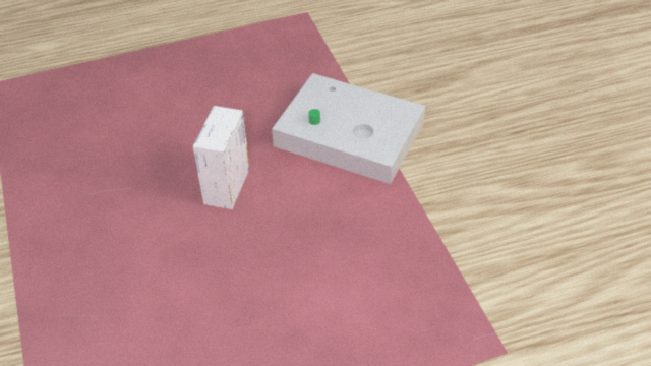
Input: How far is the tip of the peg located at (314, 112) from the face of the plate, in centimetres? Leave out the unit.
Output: 0.9
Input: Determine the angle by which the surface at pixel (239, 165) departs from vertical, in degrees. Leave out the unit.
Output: 0
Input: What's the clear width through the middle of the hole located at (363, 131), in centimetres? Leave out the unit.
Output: 1.6
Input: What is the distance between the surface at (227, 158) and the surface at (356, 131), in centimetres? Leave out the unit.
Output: 11.6
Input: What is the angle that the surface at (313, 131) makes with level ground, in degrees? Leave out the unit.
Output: 0
